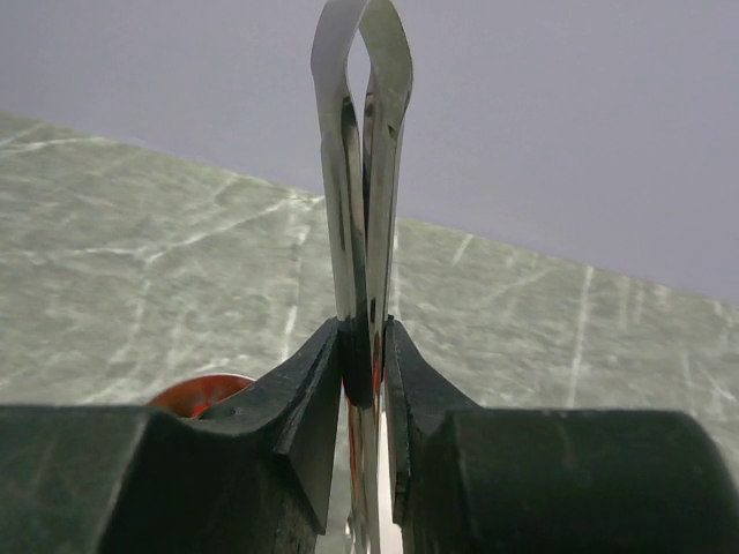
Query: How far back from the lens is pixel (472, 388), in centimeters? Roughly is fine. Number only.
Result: 40
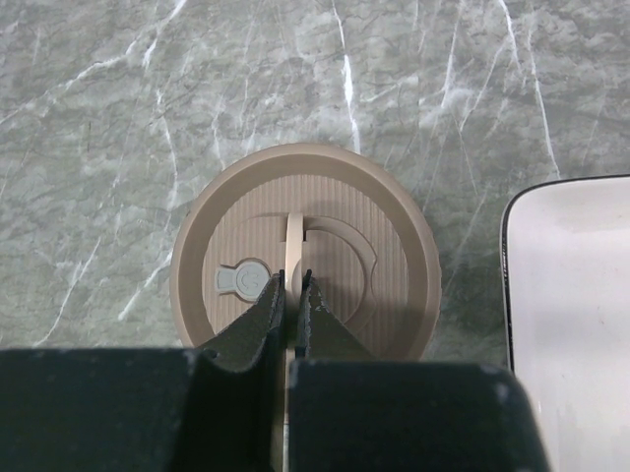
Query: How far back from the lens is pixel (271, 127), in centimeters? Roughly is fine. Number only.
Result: 25
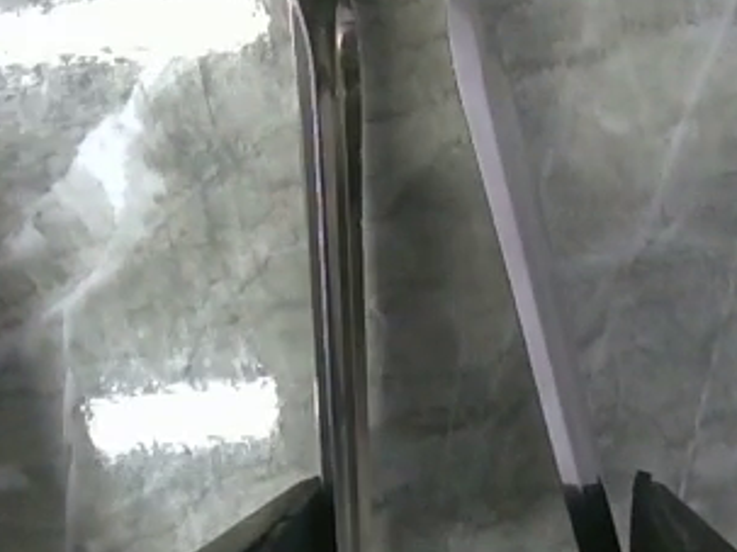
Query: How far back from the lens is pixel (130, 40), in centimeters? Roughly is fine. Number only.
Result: 14
